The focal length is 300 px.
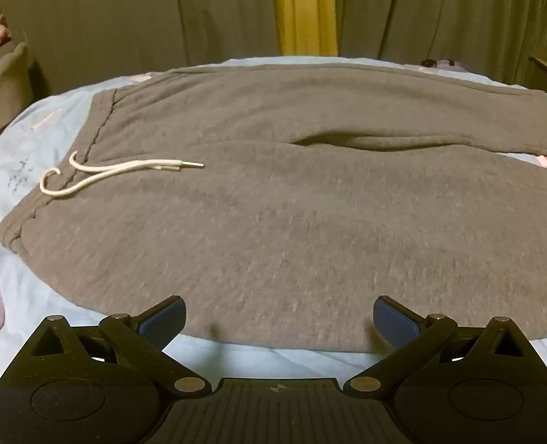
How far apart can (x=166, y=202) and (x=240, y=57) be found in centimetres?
107.1

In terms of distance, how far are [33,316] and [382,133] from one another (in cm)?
39.9

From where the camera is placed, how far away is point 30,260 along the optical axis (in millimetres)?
225

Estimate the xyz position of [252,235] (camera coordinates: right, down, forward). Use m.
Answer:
(-0.017, 0.011, 0.245)

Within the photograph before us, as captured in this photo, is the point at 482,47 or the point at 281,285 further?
the point at 482,47

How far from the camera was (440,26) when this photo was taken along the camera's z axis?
3.134ft

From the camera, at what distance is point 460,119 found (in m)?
0.361

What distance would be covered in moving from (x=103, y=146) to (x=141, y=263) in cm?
21.0

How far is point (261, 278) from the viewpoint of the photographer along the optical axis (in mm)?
218

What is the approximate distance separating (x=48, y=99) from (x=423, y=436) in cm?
81.4

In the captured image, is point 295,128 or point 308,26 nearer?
point 295,128

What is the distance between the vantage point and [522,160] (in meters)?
0.303

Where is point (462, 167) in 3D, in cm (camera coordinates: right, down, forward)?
(21.2, -6.3, 28.6)

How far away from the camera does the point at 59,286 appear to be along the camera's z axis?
20.9 centimetres

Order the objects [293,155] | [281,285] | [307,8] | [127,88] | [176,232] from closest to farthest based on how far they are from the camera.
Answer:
[281,285]
[176,232]
[293,155]
[127,88]
[307,8]

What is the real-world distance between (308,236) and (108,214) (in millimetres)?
193

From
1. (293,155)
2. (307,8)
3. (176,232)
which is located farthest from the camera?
(307,8)

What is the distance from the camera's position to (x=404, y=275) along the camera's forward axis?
0.215 meters

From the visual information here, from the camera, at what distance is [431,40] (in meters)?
1.011

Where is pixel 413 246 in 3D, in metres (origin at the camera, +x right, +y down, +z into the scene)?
(0.114, 0.020, 0.224)

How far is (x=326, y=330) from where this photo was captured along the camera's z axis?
190mm

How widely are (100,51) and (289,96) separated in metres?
1.201

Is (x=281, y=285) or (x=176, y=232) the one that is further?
(x=176, y=232)
